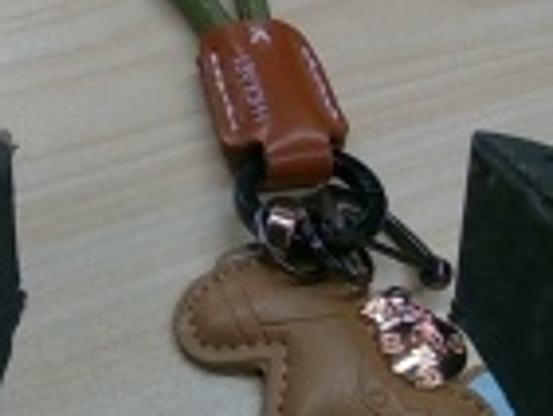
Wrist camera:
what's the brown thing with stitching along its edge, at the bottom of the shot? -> It's a leather charm that looks like a horse.
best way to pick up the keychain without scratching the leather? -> Grip gently by the strap
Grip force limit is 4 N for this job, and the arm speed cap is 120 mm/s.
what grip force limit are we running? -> The grip force limit is 4 N.
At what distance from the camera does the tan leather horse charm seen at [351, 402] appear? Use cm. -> ~13.3 cm.
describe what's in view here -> A keychain with a reddish-brown leather tab, dark metal rings and a tan stitched leather charm lies on a light wood-grain surface, with dark gripper fingers at either side.
